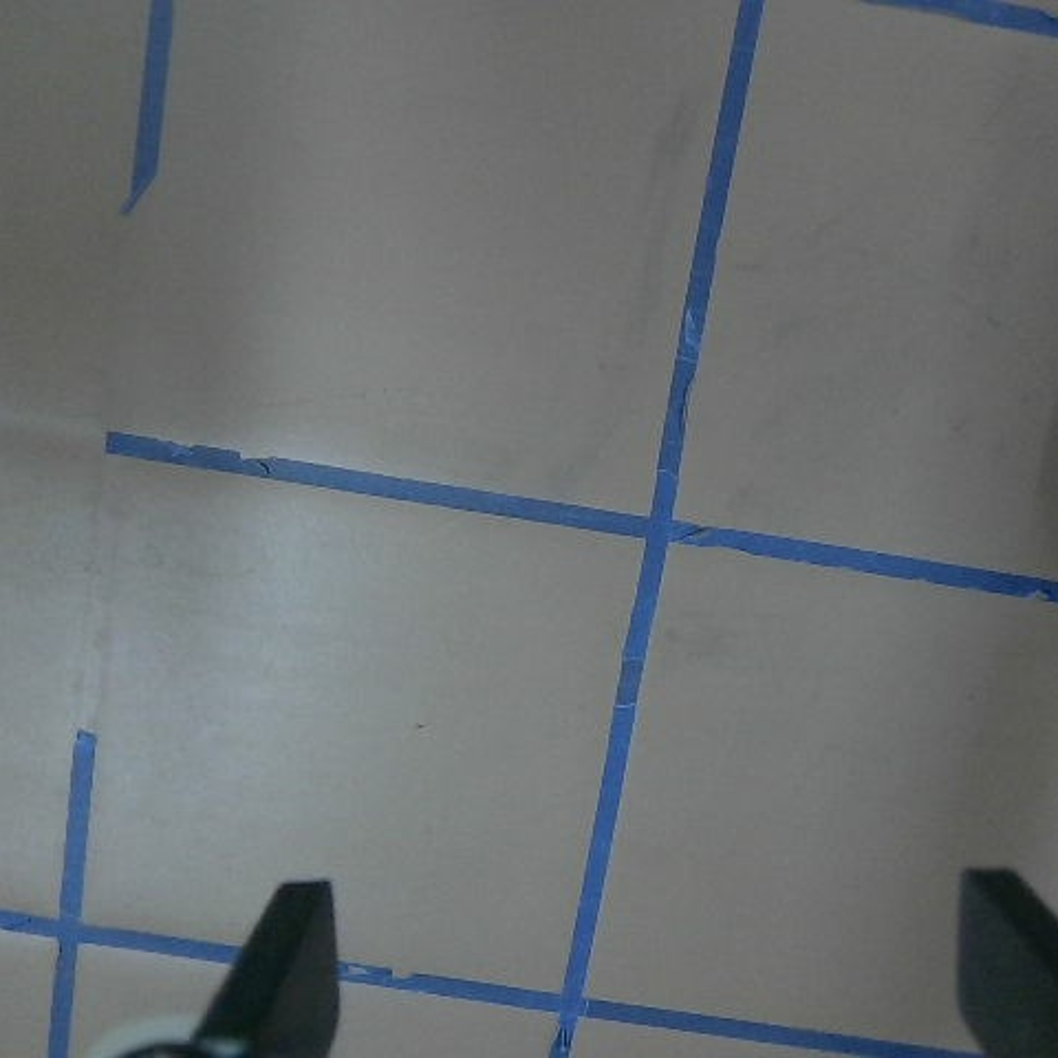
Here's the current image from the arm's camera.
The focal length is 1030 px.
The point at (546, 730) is 0.0 cm above the table.
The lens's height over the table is 45.5 cm.
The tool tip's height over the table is 30.6 cm.
